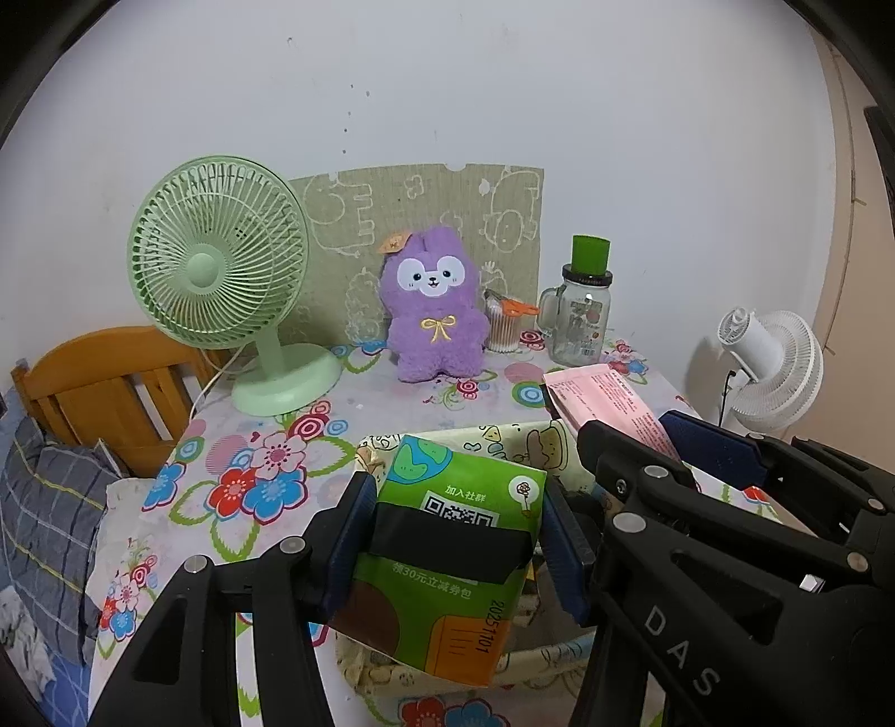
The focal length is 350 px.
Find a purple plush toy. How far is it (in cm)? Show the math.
Pixel: (430, 281)
Opposite edges: (388, 311), (475, 298)
Span in pixels = sqrt((475 - 388)^2 + (311 - 298)^2) = 88 px
Physical span ≈ 11.8 cm
Distance from the camera = focal length * physical span / span in pixels = 350 * 11.8 / 88 = 46.9 cm
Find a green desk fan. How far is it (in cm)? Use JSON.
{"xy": [218, 236], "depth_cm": 24.2}
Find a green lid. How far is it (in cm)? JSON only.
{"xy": [588, 251], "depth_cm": 39.6}
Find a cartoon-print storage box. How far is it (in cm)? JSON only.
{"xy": [548, 647], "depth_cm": 11.2}
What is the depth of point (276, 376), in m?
0.437
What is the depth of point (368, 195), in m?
0.439
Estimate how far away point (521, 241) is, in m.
0.509
